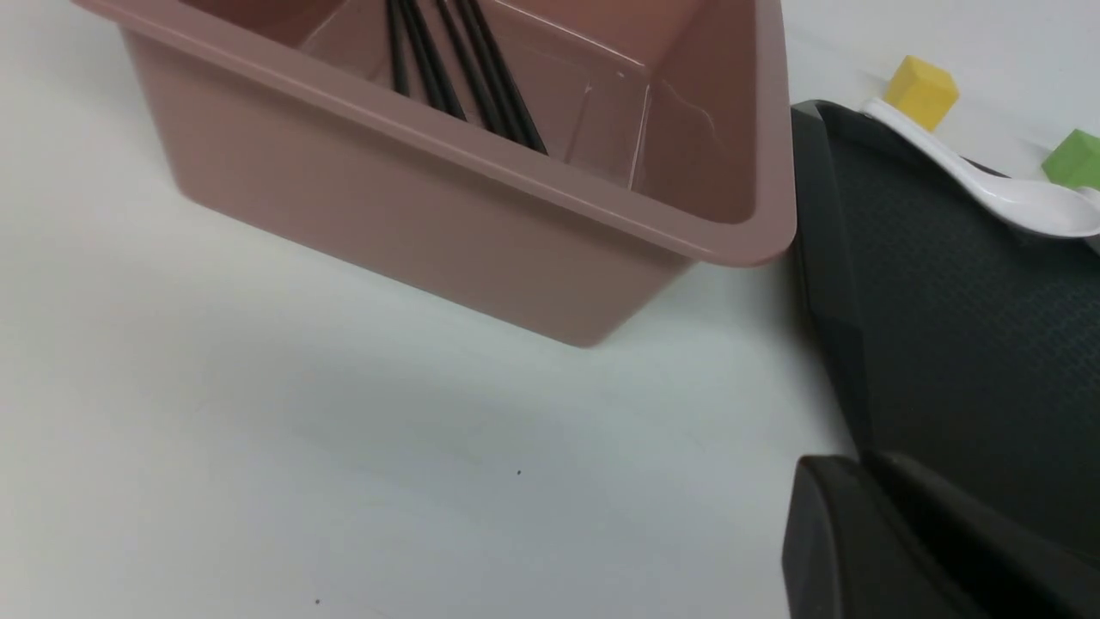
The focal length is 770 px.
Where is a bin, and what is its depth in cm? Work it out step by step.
Pixel: (386, 207)
Opposite edges: (172, 173), (791, 173)
Span in pixels = 791 - 172 = 619 px
Physical span ≈ 20.1 cm
Depth = focal length * physical span / span in pixels = 770 * 20.1 / 619 = 25.0 cm
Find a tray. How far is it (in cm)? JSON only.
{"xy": [945, 327], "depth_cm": 38.1}
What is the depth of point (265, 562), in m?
0.20
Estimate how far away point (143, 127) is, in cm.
29.2
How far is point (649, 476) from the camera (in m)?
0.27
